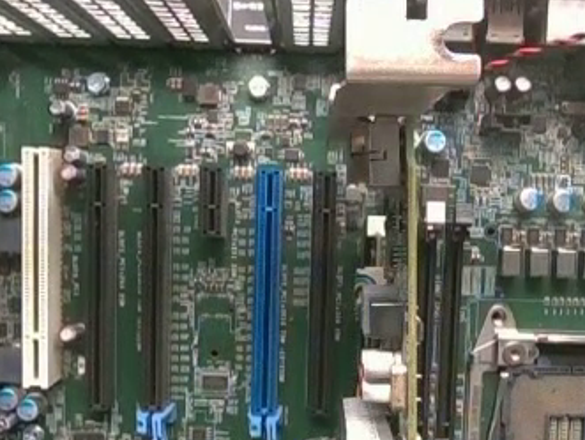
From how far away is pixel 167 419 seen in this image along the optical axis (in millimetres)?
254

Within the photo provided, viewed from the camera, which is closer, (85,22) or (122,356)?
(85,22)

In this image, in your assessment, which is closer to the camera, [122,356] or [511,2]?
[511,2]

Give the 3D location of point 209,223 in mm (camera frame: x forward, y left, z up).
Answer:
(252, 29, -1)

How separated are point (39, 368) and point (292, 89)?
136 millimetres

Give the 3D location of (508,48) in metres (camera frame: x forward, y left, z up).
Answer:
(0.245, -0.076, 0.061)

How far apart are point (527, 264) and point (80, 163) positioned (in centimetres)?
16.7

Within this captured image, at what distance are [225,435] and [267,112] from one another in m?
0.122

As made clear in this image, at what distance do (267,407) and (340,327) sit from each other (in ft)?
0.129

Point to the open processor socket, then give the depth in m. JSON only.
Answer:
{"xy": [566, 412], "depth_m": 0.256}

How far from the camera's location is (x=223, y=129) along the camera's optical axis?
0.260 metres

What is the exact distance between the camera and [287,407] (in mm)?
260

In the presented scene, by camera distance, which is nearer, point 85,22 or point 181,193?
point 85,22

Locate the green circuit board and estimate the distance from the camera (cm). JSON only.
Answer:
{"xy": [214, 352], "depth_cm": 26.0}

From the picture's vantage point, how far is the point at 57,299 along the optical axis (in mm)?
257

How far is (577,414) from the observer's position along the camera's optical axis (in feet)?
0.841

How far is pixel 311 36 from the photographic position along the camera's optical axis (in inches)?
9.22

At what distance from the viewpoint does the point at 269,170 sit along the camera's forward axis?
0.815 ft

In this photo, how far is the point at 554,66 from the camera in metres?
0.252
